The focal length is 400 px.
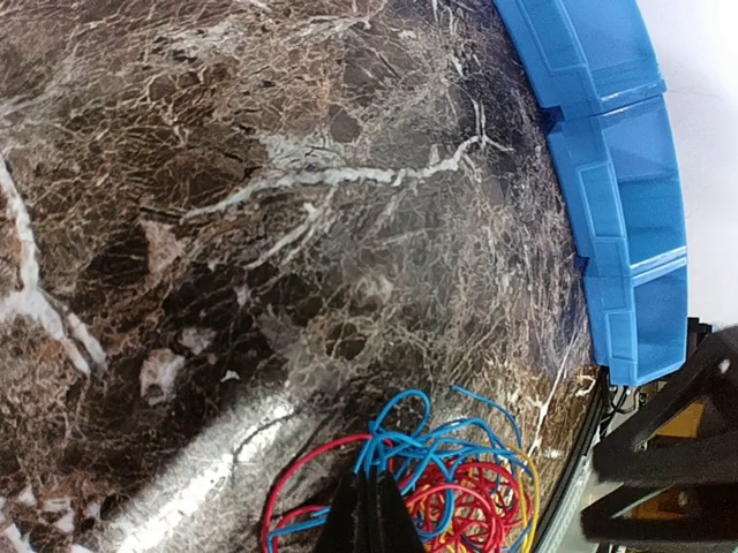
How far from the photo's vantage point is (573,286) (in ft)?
1.121

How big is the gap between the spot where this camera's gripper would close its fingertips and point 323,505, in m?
0.059

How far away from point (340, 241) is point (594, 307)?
0.332 meters

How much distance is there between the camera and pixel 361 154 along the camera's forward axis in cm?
15.5

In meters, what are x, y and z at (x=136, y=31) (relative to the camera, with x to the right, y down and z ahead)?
(-0.068, -0.076, 0.092)

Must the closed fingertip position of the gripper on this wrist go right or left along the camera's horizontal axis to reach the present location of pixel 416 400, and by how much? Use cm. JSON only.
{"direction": "right", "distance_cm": 2.4}

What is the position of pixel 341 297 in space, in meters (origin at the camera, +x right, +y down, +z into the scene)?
(-0.007, 0.007, 0.146)

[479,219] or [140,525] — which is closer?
[140,525]

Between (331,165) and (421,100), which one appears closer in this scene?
(331,165)

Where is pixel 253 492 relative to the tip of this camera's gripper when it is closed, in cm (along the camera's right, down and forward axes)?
(-3.8, 1.8, 2.5)

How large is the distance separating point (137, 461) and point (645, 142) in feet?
1.883

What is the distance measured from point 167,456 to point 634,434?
16.0 centimetres

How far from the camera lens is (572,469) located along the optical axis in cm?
36.9

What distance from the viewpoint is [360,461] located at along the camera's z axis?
0.138 m

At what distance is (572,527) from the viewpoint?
0.388m

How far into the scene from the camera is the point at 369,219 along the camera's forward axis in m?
0.157

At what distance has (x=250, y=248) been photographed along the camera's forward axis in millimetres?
121

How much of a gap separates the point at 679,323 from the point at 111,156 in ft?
1.841

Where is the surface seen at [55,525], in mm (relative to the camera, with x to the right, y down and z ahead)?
(-85, 69, 72)

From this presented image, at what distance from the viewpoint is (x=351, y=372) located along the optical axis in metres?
0.148

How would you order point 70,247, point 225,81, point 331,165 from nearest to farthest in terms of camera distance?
point 70,247 → point 225,81 → point 331,165

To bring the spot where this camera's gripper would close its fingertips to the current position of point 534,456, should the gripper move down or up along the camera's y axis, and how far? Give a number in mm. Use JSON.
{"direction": "down", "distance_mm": 93}

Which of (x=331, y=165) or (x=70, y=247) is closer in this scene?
(x=70, y=247)

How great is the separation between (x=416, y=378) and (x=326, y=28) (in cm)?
15.9

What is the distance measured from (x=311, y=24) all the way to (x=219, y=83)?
0.054m

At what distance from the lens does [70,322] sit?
0.083m

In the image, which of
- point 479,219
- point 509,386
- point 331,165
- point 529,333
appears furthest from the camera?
point 529,333
